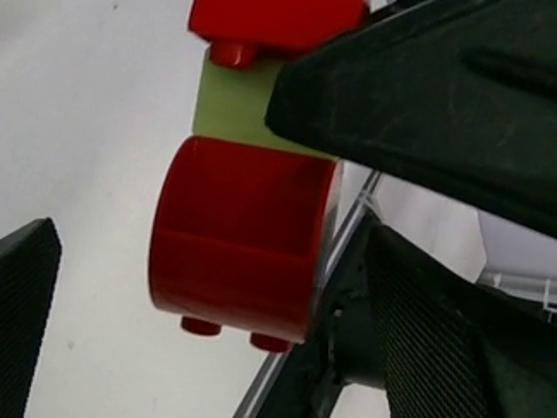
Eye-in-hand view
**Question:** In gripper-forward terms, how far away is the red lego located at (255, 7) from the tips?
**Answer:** 0.8 in

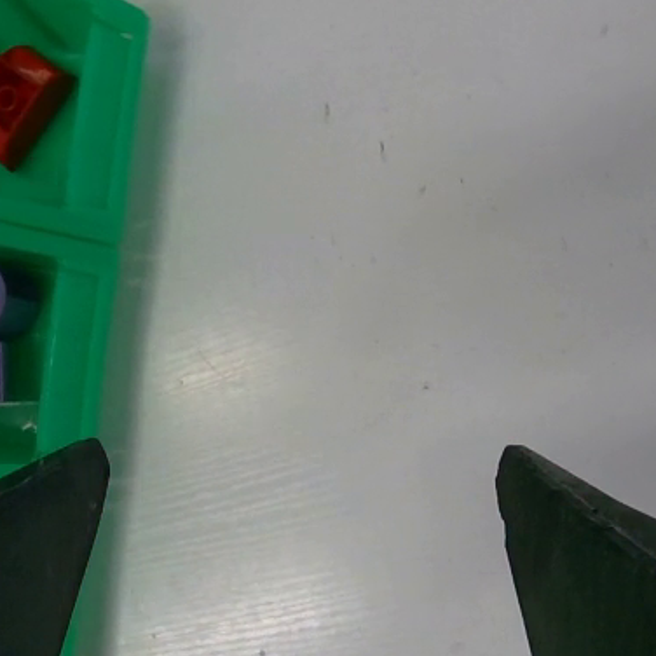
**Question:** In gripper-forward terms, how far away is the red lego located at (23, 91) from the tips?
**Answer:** 10.3 in

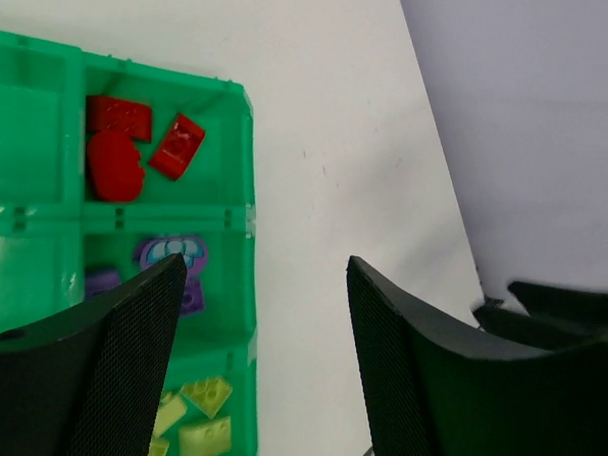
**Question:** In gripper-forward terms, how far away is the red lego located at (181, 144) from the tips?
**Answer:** 8.1 in

